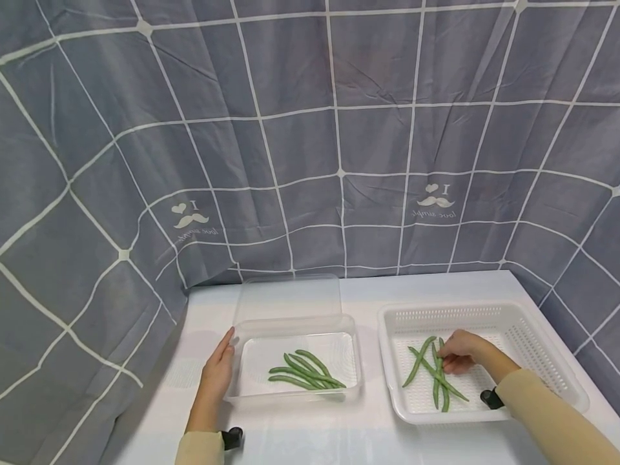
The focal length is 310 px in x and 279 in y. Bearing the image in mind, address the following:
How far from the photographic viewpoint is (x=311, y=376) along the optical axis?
2.225 ft

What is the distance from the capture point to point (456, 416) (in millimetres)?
511

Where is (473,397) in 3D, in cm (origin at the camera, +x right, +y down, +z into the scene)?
(33.1, 37.4, 59.1)

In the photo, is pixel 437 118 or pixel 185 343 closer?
pixel 437 118

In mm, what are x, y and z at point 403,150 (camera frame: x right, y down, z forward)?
(206, -199, 653)

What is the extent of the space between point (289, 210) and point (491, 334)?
60.1 cm

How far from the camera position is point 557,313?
0.736 meters

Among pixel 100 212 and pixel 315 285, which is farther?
pixel 315 285

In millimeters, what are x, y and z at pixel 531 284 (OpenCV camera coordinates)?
(630, 166, 813)

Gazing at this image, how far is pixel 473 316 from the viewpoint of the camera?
0.696 m

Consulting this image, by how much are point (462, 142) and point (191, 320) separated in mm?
831

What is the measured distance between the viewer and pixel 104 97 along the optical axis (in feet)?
1.821

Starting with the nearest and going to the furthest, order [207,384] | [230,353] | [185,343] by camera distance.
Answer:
[207,384], [230,353], [185,343]

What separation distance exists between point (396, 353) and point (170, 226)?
626 millimetres

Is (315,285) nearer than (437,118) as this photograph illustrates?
No

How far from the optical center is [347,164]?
27.31 inches

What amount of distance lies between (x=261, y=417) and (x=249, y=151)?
23.81 inches

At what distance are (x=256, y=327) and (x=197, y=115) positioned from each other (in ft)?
1.855

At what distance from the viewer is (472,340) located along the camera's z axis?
21.88 inches

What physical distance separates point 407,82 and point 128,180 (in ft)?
1.850

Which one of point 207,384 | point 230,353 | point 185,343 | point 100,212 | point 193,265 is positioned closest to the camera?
point 100,212

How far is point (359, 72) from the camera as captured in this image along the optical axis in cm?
56.1

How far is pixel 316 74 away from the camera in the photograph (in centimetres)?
56.6
